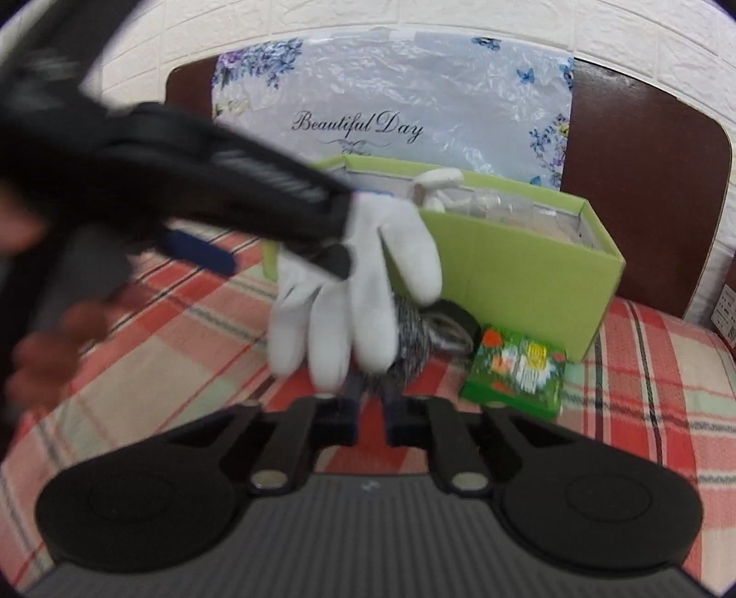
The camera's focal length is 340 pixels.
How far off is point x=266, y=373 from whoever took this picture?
202 mm
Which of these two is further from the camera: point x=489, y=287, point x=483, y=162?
point x=483, y=162
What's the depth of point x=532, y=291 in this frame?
201 mm
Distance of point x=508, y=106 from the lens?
285 mm
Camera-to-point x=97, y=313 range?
80 mm
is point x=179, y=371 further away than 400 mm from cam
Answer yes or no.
no
